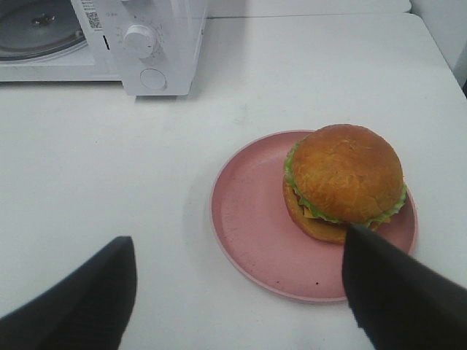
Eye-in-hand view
- up/down move to align with the pink plate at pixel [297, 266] (tool frame): 160 millimeters down
- finger-to-burger gap: 226 millimeters
- sideways move to the pink plate: 69 millimeters right
